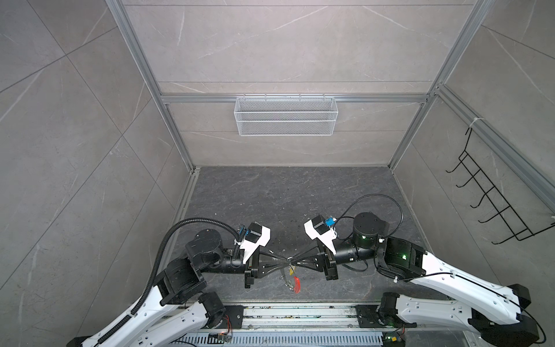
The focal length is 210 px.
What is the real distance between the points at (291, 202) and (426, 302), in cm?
64.8
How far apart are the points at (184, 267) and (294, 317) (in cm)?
49.8
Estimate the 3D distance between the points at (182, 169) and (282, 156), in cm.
57.6
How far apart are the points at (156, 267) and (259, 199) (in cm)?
68.4
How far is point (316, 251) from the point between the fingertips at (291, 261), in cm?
7.3
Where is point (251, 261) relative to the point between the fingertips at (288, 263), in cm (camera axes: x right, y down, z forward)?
-8.3, -2.1, -4.4
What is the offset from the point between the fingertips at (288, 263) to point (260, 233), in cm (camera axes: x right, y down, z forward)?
-6.1, -8.9, -7.2
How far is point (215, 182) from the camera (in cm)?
115.8
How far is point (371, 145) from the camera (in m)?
1.16
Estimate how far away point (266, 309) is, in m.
0.78
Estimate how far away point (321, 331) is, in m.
0.73
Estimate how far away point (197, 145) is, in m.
1.18
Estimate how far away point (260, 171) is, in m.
1.21
